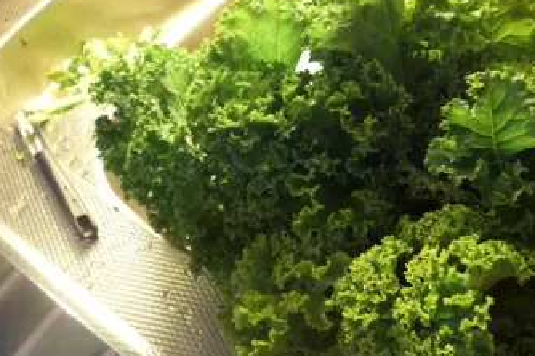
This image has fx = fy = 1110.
Q: The metal utensil at x=56, y=177: how long?
A: around 16 cm
Q: Of the two, the curly kale leaf at x=423, y=305 and the sink basin at x=108, y=8, which one is farther back?
A: The sink basin is farther.
Q: How far from the camera would you say the metal utensil at x=56, y=177 is?
A: Estimated at 121 cm.
Q: What would you say the width of the metal utensil at x=56, y=177 is?
A: 2 cm or so.
Q: Let me check the distance from the metal utensil at x=56, y=177 to the curly kale leaf at x=423, y=305.
A: Best guess: 51 cm.
